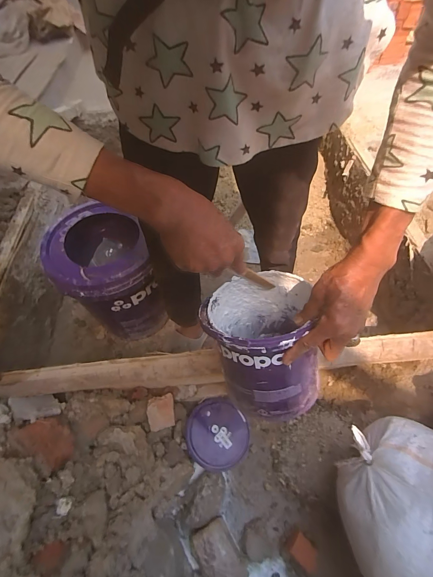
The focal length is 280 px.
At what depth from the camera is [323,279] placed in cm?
35.6

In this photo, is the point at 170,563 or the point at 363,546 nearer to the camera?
the point at 363,546

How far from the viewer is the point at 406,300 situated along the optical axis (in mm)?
789

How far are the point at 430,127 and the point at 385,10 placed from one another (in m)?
0.198

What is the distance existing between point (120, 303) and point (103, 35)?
55.5cm

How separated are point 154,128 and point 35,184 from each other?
0.772 meters

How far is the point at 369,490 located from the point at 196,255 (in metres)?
0.543

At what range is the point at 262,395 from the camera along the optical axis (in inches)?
17.76

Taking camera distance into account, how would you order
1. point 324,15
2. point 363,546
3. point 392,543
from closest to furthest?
point 324,15 → point 392,543 → point 363,546

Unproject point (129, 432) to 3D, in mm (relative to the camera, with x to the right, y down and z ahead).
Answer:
(-217, 358, 702)

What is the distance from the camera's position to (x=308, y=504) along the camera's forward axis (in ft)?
2.246

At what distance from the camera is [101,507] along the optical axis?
0.606m

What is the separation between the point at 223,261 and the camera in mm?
336

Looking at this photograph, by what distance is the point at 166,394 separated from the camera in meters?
0.762

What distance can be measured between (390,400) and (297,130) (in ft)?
2.196

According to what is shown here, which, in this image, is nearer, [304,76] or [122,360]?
[304,76]

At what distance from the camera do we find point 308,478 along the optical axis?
677mm

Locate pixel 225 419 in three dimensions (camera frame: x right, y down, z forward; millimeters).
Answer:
(26, 369, 791)

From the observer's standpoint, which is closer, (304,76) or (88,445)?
(304,76)

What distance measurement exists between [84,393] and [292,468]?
562 mm

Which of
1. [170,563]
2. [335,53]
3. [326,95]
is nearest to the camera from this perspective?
[335,53]

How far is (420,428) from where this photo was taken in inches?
22.25

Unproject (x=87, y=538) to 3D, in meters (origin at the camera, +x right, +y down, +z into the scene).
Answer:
(-0.261, 0.506, 0.571)
